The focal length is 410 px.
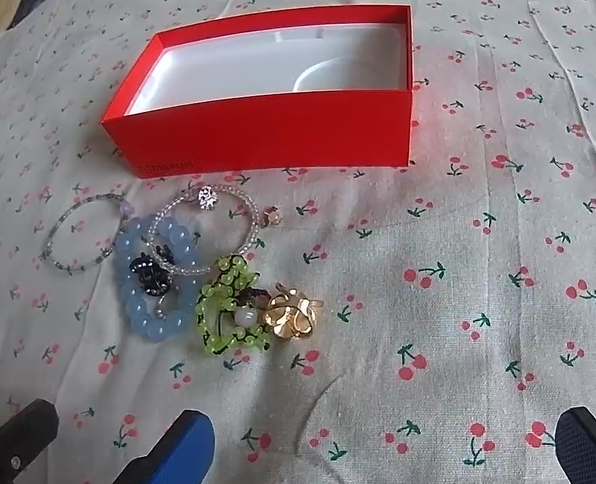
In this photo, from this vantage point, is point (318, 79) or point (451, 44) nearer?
point (318, 79)

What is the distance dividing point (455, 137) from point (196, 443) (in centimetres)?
21.3

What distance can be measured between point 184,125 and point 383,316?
0.147 m

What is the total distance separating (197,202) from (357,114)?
0.105m

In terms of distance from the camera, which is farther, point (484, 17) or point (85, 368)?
point (484, 17)

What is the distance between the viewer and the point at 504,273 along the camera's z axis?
172 mm

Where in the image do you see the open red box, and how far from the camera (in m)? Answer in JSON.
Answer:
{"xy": [279, 124], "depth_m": 0.209}

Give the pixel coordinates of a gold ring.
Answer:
(291, 318)

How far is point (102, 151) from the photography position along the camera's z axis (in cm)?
28.0

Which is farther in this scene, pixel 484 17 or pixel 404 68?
pixel 484 17

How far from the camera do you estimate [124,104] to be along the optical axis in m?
0.235

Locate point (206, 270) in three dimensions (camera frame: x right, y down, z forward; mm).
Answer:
(-48, 14, 208)

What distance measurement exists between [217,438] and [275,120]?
15.5 cm

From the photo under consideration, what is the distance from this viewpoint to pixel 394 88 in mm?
201

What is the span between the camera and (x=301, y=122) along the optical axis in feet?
0.673

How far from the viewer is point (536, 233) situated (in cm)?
17.9

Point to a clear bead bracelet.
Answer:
[205, 230]

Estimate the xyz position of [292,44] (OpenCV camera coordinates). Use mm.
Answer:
(-9, -130, 247)

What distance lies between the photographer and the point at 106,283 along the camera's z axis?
0.220 metres

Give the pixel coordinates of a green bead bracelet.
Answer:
(226, 316)

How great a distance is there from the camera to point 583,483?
0.065 metres
